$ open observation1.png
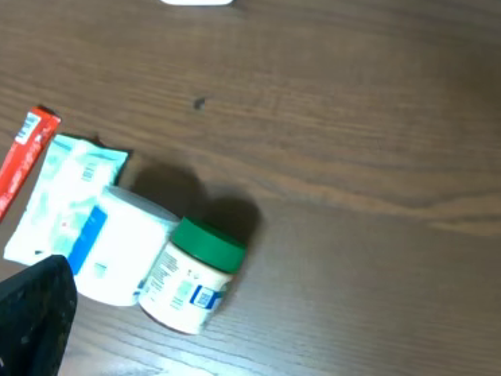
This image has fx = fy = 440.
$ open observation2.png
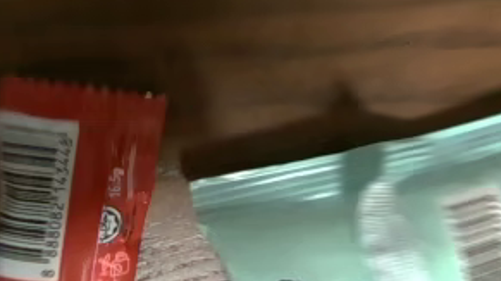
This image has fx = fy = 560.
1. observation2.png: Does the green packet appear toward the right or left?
right
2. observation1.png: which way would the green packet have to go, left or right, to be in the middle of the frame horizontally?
right
